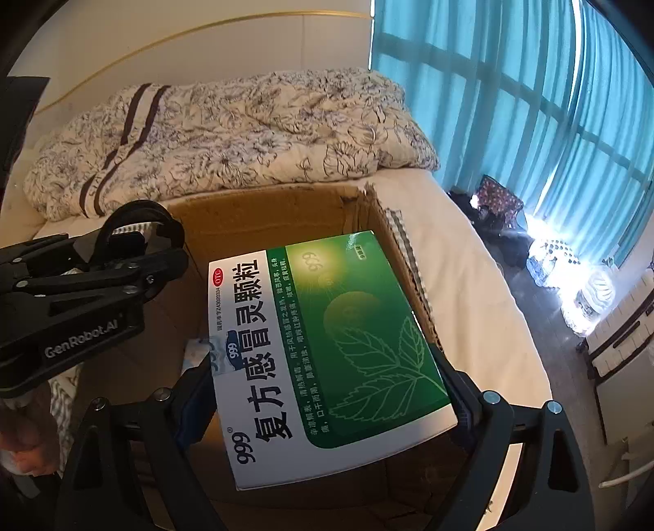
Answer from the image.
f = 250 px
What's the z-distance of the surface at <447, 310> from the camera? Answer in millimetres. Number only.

317

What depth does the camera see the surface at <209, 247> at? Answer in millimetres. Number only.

268

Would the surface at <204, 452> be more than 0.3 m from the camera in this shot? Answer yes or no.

no

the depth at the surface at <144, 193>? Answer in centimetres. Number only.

51.1

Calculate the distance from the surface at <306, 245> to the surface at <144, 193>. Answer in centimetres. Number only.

64.8

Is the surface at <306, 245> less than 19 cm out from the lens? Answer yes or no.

yes

